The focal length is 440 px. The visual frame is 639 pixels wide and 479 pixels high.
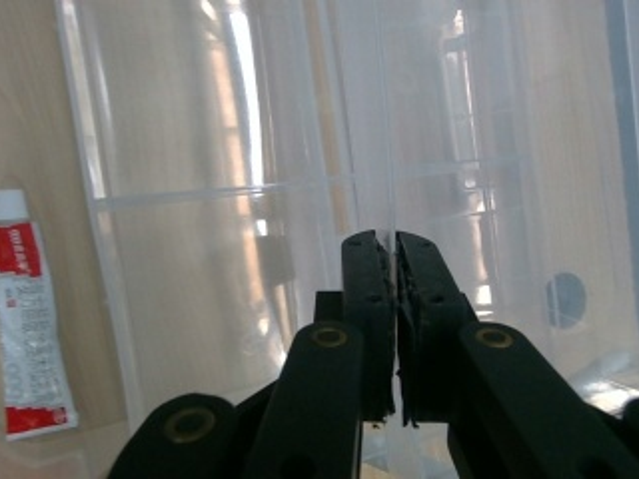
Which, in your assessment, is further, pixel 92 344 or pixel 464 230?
pixel 464 230

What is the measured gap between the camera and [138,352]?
10.51 inches

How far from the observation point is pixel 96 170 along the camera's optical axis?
10.27 inches

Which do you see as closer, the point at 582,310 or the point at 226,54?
the point at 226,54

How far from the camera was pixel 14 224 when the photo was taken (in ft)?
0.77

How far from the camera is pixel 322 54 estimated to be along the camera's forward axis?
298mm

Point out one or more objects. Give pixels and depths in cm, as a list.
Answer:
- tube (22,320): 24.0 cm

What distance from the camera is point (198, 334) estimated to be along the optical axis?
0.28 metres

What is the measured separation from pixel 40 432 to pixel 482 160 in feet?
1.12

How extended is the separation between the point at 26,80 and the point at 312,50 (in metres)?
0.17

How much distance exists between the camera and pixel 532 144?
1.142ft

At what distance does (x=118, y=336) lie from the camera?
0.26 m

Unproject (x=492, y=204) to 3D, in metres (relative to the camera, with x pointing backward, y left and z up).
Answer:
(-0.336, -0.137, 0.028)

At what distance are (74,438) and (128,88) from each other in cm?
20.7

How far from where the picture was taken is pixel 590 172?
36.5 cm

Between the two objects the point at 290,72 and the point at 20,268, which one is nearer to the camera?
the point at 20,268

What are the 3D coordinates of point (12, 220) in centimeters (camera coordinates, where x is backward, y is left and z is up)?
(-23.3, 15.8, 1.0)

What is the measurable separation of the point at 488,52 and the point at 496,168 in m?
0.09
